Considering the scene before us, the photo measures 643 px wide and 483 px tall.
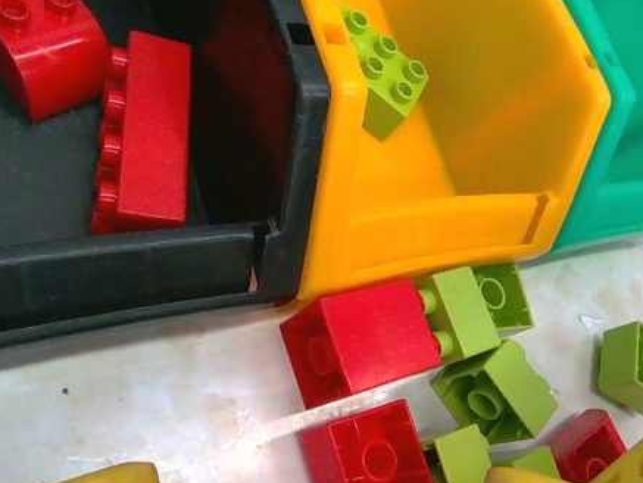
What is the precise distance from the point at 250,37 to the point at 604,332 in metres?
0.222

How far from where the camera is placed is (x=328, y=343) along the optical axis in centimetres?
18.2

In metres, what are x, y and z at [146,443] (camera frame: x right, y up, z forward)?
(-0.053, -0.061, 0.169)

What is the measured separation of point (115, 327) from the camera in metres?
0.151

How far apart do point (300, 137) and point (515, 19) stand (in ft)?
0.434

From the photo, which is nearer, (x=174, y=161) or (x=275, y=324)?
(x=174, y=161)

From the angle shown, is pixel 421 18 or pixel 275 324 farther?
pixel 421 18

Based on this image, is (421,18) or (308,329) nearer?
(308,329)

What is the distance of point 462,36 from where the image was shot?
258mm

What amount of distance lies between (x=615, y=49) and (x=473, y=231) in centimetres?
18.4

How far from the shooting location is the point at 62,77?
0.619 feet

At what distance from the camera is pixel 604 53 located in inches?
8.71

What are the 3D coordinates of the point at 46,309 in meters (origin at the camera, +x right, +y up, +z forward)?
(-0.068, -0.017, 0.141)

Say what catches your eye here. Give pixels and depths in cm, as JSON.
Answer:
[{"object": "orange-yellow bin", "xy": [503, 206], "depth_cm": 21.7}, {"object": "black plastic bin", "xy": [64, 286], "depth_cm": 14.1}]

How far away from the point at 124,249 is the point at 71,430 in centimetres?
5.9

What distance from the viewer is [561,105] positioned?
8.75 inches

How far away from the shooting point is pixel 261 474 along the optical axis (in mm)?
181

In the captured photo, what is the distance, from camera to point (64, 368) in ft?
0.550
